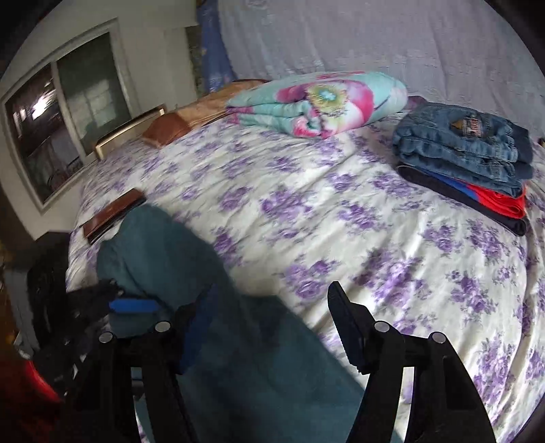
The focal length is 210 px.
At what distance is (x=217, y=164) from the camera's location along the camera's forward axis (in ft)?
1.249

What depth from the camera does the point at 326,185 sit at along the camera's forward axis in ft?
0.921

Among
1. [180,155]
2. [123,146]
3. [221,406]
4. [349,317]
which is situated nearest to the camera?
[349,317]

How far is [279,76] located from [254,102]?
47.8cm

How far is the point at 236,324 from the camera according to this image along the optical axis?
0.154m

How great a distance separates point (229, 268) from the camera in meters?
0.215

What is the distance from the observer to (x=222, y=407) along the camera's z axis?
0.106m

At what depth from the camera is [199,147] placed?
0.470 metres

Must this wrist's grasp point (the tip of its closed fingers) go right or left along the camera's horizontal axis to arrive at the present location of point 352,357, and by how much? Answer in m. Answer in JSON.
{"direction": "right", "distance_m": 0.032}

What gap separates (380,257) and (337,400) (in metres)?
0.139

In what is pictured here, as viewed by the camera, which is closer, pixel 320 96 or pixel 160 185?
pixel 320 96

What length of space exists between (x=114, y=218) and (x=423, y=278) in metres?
0.467

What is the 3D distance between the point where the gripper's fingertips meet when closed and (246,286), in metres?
0.074

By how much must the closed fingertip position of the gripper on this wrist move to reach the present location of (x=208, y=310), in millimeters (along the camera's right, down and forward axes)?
(-35, 4, -31)

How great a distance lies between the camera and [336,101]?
1.103 ft

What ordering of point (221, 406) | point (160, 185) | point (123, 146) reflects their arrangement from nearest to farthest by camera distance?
point (221, 406)
point (160, 185)
point (123, 146)

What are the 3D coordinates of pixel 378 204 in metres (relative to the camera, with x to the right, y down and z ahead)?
(0.134, -0.036, 0.244)

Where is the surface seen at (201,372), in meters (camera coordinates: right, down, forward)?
(-0.056, 0.107, 0.126)

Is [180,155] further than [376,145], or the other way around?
[180,155]

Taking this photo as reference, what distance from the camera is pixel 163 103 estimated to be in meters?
1.235

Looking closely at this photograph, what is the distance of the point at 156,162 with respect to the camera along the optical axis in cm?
45.2

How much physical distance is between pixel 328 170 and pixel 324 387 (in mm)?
290

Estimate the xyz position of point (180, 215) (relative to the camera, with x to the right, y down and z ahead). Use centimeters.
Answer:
(-13.3, -2.4, 27.7)

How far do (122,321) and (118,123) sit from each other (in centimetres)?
170.2

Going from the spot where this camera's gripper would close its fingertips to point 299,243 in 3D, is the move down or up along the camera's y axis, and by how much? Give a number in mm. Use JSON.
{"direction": "up", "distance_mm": 25}

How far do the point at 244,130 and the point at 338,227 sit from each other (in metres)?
0.397

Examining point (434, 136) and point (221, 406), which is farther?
point (434, 136)
